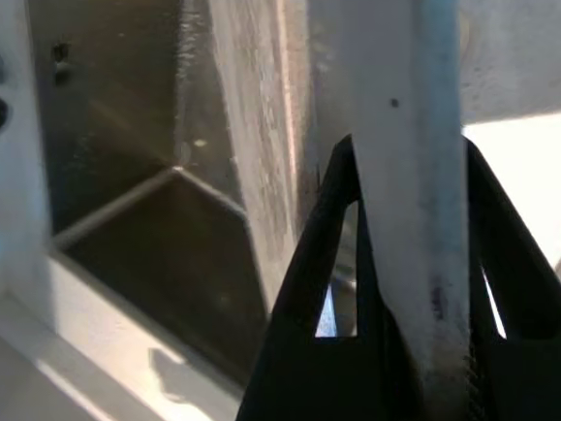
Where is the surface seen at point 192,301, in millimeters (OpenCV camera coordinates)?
(-115, 117, 841)

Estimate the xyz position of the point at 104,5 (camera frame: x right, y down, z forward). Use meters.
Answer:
(-0.198, -0.231, 0.703)

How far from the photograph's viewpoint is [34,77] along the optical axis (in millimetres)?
695

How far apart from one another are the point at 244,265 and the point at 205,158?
0.576ft

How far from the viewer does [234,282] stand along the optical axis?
862mm

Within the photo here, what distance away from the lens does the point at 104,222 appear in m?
0.915

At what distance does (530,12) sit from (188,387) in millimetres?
649

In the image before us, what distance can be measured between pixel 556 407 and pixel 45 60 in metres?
0.710

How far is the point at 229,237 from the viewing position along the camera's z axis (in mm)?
912

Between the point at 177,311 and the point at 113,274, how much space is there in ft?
0.347

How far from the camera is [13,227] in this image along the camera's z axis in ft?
2.949

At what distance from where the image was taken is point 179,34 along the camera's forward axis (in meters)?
0.830

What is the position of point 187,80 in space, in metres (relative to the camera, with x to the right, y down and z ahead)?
(-0.131, -0.184, 0.879)

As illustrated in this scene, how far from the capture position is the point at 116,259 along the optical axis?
878 mm

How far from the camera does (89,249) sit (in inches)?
34.83

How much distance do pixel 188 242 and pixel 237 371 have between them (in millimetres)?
208

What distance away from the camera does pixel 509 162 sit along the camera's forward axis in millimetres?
385
